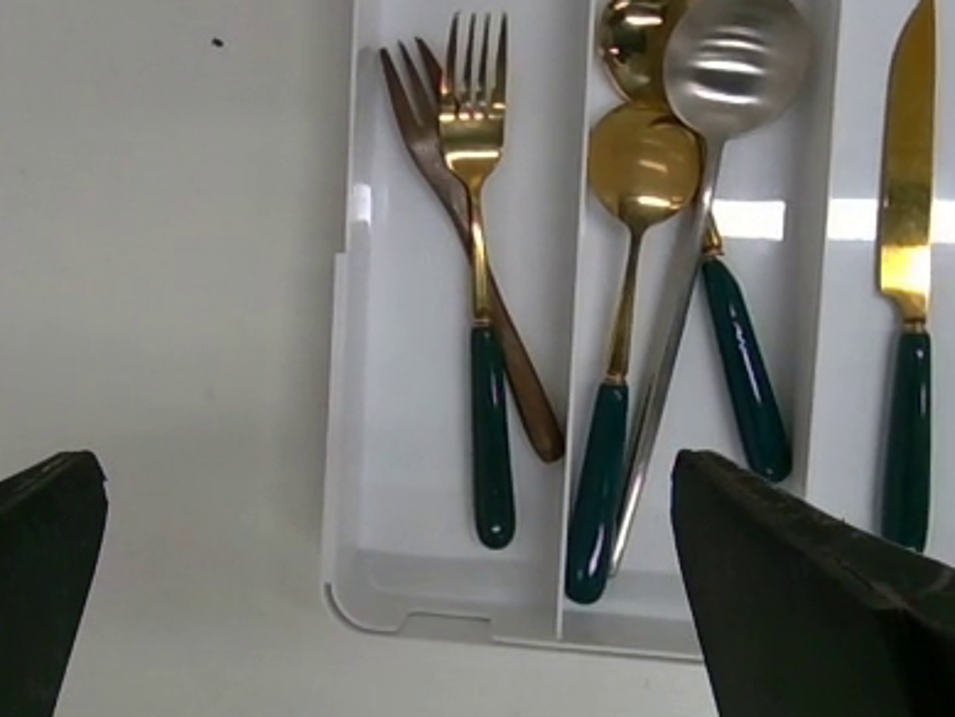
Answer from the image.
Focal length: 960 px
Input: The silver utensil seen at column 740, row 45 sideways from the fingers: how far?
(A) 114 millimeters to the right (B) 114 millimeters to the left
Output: (A) 114 millimeters to the right
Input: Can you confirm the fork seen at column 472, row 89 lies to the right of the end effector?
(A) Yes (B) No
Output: (A) Yes
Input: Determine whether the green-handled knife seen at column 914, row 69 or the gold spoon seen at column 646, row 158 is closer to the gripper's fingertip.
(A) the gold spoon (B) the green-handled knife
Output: (A) the gold spoon
